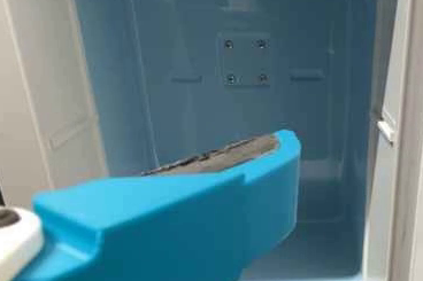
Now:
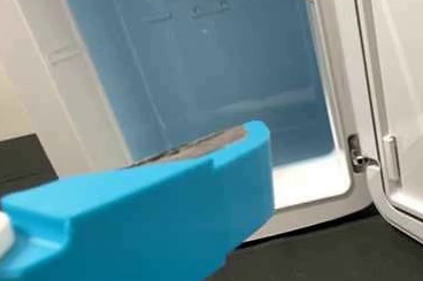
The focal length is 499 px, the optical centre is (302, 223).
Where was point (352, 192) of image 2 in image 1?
out of view
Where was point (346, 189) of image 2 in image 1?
out of view
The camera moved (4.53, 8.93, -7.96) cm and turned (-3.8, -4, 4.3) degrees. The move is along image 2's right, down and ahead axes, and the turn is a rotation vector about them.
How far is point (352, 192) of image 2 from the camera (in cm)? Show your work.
In image 1: out of view, so can't triangulate
Depth by eye ≈ 43.7 cm
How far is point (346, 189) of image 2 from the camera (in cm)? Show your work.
In image 1: out of view, so can't triangulate
Depth by eye ≈ 43.7 cm
